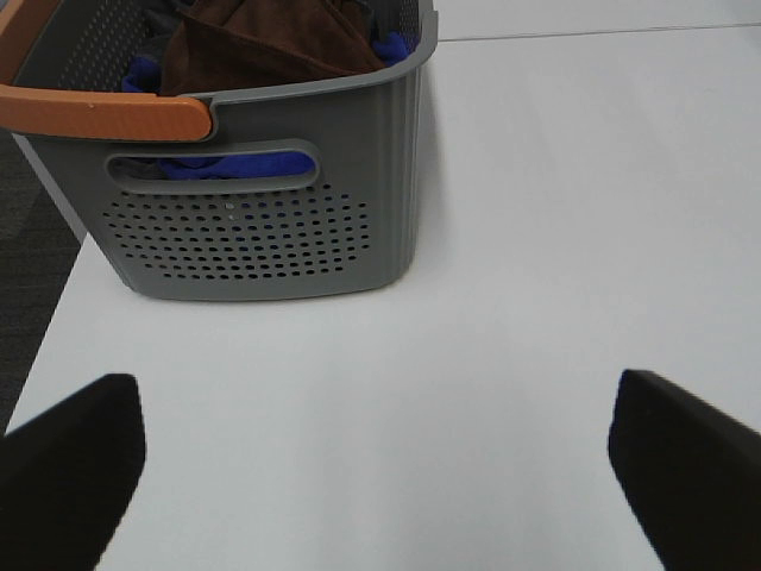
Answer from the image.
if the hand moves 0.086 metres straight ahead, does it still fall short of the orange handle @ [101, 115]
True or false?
True
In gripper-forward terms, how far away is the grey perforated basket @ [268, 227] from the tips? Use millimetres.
264 millimetres
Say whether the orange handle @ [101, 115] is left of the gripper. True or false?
True
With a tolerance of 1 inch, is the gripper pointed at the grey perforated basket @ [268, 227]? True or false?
False
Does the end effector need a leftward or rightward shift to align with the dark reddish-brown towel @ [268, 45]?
Left
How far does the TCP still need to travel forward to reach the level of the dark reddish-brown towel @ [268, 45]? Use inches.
14.3 inches
